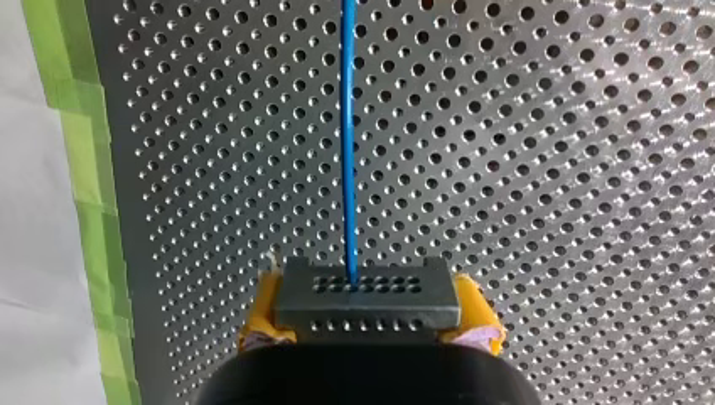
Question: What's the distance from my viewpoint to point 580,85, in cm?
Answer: 32.1

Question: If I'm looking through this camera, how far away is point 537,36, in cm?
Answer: 31.0

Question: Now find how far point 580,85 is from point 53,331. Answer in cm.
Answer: 55.3

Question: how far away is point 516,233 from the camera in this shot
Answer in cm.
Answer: 38.1

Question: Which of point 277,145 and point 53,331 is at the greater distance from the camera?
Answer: point 53,331

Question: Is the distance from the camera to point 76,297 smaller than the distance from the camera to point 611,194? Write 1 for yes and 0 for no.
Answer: 0

